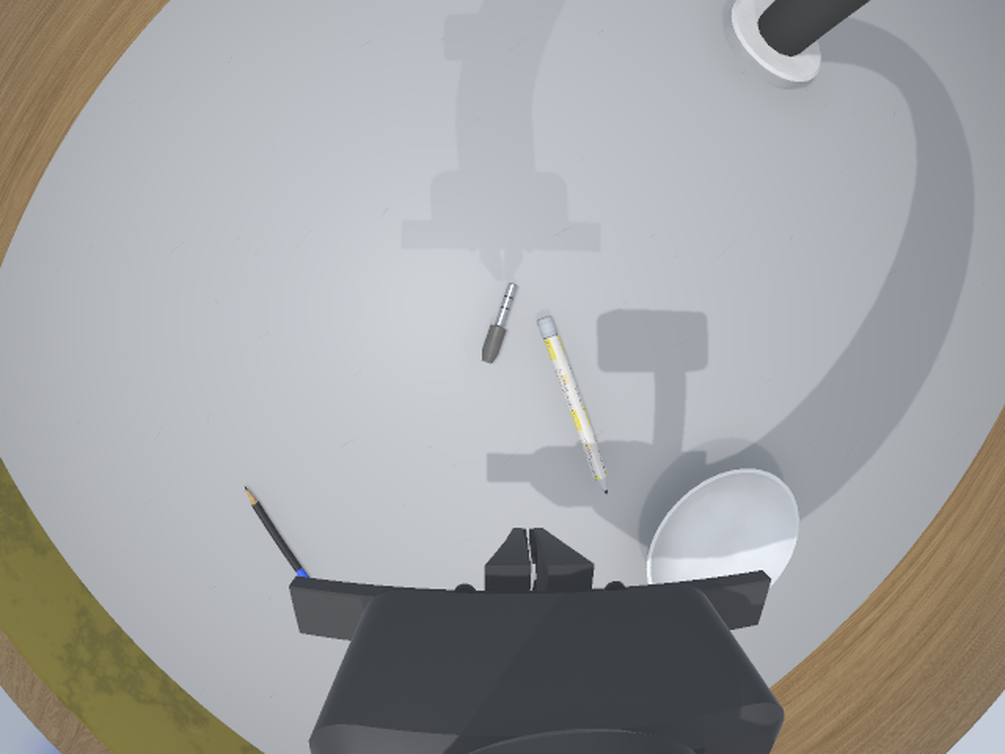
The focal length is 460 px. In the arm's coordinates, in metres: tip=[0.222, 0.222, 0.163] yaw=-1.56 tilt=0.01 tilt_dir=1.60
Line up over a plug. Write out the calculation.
Plug: at (497, 329)
Where the gripper would land: (514, 417)
Gap right in the picture ≈ -0.012 m
Gap up in the picture ≈ 0.061 m
Picture right, in the arm's axes = (cos(yaw), sin(yaw)) = (cos(-1.56), sin(-1.56)) = (0.011, -1.000)
Picture up, in the arm's axes = (-sin(yaw), cos(yaw)) = (1.000, 0.011)
Move = gap right * picture right + gap up * picture up = -0.012 * (0.011, -1.000) + 0.061 * (1.000, 0.011) = (0.061, 0.013) m
Goal = tip + move = (0.222, 0.222) + (0.061, 0.013) = (0.283, 0.235) m
Length of the move = sqrt(0.061^2 + 0.013^2) = 0.062 m
Lined up before moving (within 0.02 m)? 0.062 >= 0.02, so no
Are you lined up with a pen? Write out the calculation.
Pen: at (573, 401)
Where the gripper would land: (514, 417)
Gap right in the picture ≈ 0.039 m
Gap up in the picture ≈ 0.014 m
Picture right, in the arm's axes = (cos(yaw), sin(yaw)) = (cos(-1.56), sin(-1.56)) = (0.011, -1.000)
Picture up, in the arm's axes = (-sin(yaw), cos(yaw)) = (1.000, 0.011)
Move = gap right * picture right + gap up * picture up = 0.039 * (0.011, -1.000) + 0.014 * (1.000, 0.011) = (0.014, -0.039) m
Goal = tip + move = (0.222, 0.222) + (0.014, -0.039) = (0.236, 0.183) m
Length of the move = sqrt(0.014^2 + (-0.039)^2) = 0.041 m
Lined up (within 0.02 m)? 0.041 >= 0.02, so no
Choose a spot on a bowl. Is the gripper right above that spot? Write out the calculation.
Bowl: at (726, 530)
Where the gripper would land: (514, 417)
Gap right in the picture ≈ 0.172 m
Gap up in the picture ≈ -0.092 m
Picture right, in the arm's axes = (cos(yaw), sin(yaw)) = (cos(-1.56), sin(-1.56)) = (0.011, -1.000)
Picture up, in the arm's axes = (-sin(yaw), cos(yaw)) = (1.000, 0.011)
Move = gap right * picture right + gap up * picture up = 0.172 * (0.011, -1.000) + (-0.092) * (1.000, 0.011) = (-0.090, -0.173) m
Goal = tip + move = (0.222, 0.222) + (-0.090, -0.173) = (0.132, 0.049) m
Length of the move = sqrt((-0.090)^2 + (-0.173)^2) = 0.195 m
Lined up (within 0.02 m)? 0.195 >= 0.02, so no
